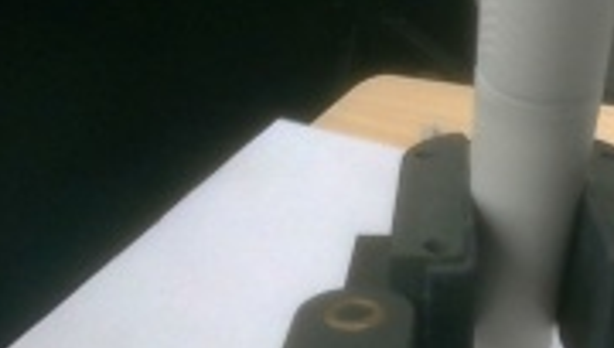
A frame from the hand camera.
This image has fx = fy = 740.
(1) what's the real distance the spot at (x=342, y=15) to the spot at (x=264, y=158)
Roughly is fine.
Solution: 976 millimeters
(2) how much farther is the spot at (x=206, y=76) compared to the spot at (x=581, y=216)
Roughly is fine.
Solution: 1206 millimeters
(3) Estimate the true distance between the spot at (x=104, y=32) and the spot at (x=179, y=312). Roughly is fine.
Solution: 805 millimeters
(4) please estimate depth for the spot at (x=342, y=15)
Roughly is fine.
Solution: 1484 millimeters
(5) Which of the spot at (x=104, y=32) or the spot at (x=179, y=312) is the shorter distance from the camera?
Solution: the spot at (x=179, y=312)
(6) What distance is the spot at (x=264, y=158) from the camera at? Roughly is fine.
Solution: 563 millimeters
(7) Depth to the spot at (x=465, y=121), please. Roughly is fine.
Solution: 523 millimeters
